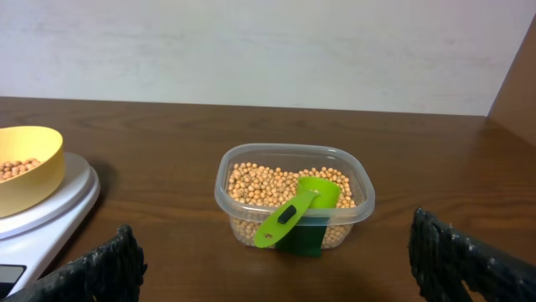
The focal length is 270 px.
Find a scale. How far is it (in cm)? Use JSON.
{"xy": [36, 230], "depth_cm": 27.0}
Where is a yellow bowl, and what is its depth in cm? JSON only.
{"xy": [28, 142], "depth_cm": 32.1}
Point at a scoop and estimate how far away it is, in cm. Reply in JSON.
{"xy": [319, 192], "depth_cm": 28.3}
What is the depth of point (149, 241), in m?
0.295
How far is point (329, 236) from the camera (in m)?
0.273
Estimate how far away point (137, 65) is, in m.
0.564
